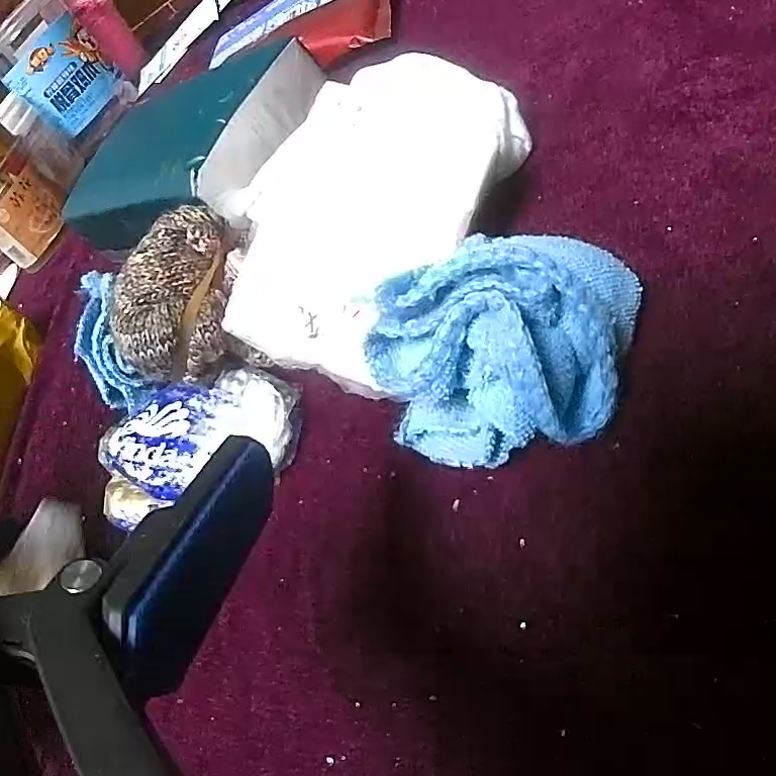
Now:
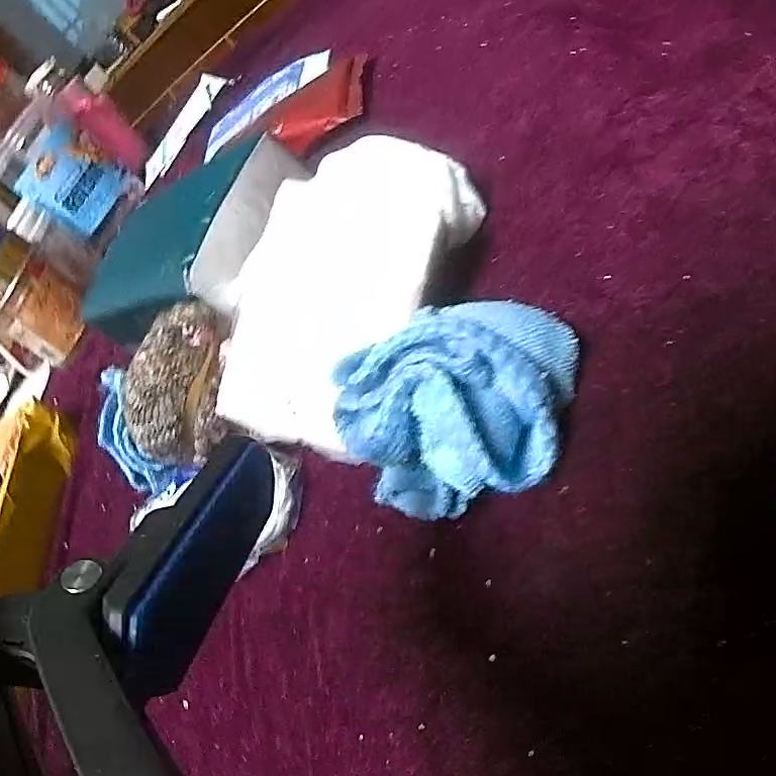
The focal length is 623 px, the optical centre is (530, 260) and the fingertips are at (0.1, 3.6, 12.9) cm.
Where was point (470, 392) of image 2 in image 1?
[537, 329]
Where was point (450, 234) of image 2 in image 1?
[499, 165]
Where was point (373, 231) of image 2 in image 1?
[422, 148]
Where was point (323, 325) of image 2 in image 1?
[356, 242]
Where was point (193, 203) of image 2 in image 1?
[204, 105]
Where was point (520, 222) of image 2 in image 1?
[570, 164]
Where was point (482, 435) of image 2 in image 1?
[547, 378]
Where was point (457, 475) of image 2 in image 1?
[509, 420]
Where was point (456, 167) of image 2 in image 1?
[508, 96]
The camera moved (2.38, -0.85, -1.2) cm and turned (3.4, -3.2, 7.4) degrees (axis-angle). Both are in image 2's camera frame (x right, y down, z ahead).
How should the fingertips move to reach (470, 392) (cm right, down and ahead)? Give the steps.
In image 1: (537, 329)
Lens distortion: small
Without the rotation = (537, 329) rotated by (-3.4, 3.2, -7.4) degrees = (583, 363)
Parallax in x = 583 - 470 = 113 px
Pixels from centre = 583 - 530 = 53 px
Depth = (focal length × move right - pixels from centre × move ahead) / parallax = (623 × 2.38 - 53 × (-1.2)) / 113 = (1482.74 - (-63.6)) / 113 = 1546.34 / 113 = 13.7 cm
Right of the camera = (x - centre x) × depth / focal length = (470 - 530) × 13.7 / 623 = -1.3 cm
Down from the camera = (y - centre y) × depth / focal length = (392 - 260) × 13.7 / 623 = 2.9 cm
Offset = (right, down, depth) - fingertips = (-1.3, 2.9, 13.7) - (0.1, 3.6, 12.9) = (-1.4, -0.7, 0.8) cm
Between the fingers? maybe
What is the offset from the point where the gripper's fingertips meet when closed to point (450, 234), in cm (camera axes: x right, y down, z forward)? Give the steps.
In image 1: (499, 165)
Lens distortion: small
Without the rotation = (499, 165) rotated by (-3.4, 3.2, -7.4) degrees = (524, 205)
Parallax in x = 524 - 450 = 74 px
Pixels from centre = 524 - 530 = -6 px
Depth = (focal length × move right - pixels from centre × move ahead) / parallax = (623 × 2.38 - (-6) × (-1.2)) / 74 = (1482.74 - 7.2) / 74 = 1475.54 / 74 = 19.9 cm
Right of the camera = (x - centre x) × depth / focal length = (450 - 530) × 19.9 / 623 = -2.6 cm
Down from the camera = (y - centre y) × depth / focal length = (234 - 260) × 19.9 / 623 = -0.8 cm
Offset = (right, down, depth) - fingertips = (-2.6, -0.8, 19.9) - (0.1, 3.6, 12.9) = (-2.7, -4.4, 7.0) cm
Between the fingers? no
